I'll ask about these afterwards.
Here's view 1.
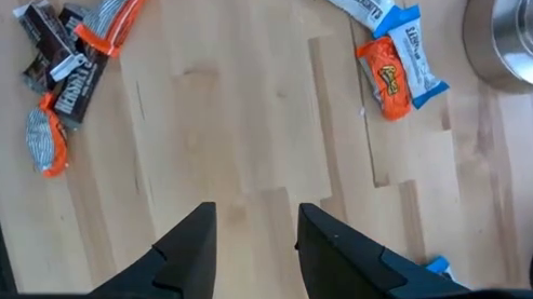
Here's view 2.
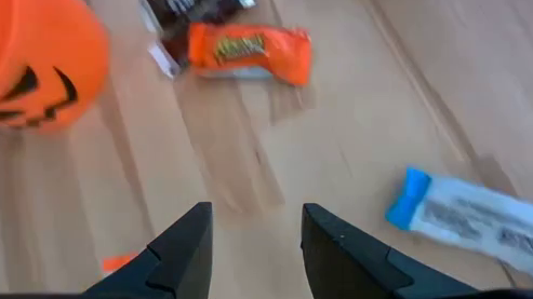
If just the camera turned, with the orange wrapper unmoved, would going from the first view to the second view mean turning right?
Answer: Yes
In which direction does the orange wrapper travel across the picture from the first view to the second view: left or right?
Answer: Left
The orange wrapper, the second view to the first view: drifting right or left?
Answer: Right
